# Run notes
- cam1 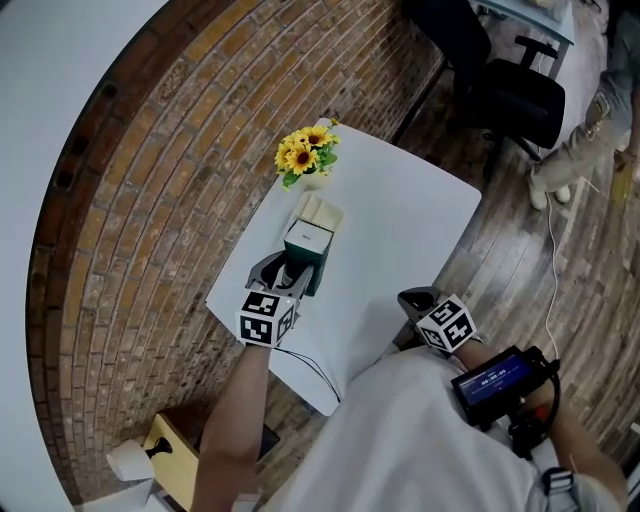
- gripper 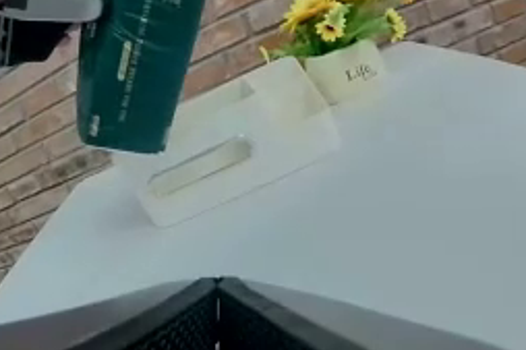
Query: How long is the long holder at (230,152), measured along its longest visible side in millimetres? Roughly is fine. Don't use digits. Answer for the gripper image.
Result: Two hundred thirty-nine millimetres
